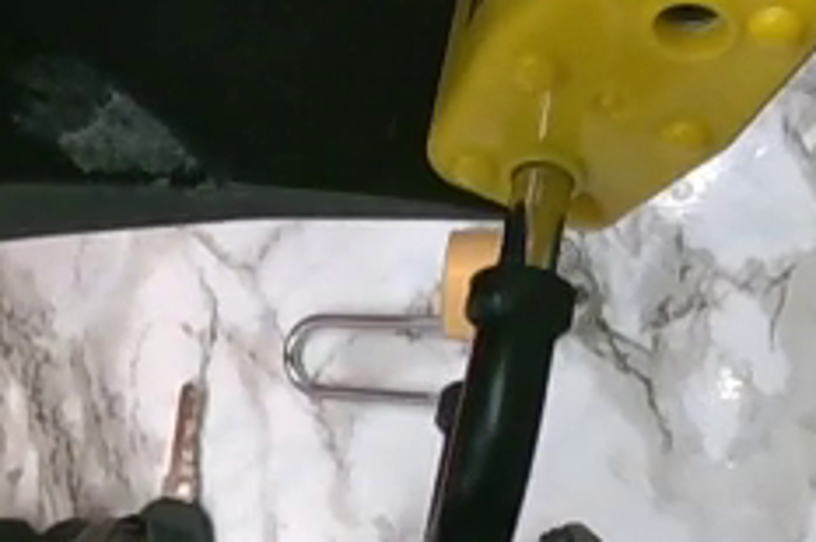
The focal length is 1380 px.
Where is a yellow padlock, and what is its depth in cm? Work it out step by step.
Position in the image: (614, 50)
Opposite edges: (449, 51), (772, 95)
Size in the image = √((772 − 449)² + (95 − 51)²) = 326 px
True size ≈ 3.0 cm
Distance from the camera = focal length × true size / size in the image = 1380 × 3.0 / 326 = 12.7 cm
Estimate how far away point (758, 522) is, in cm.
33.8
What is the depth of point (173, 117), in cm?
13.6
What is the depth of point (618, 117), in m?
0.13
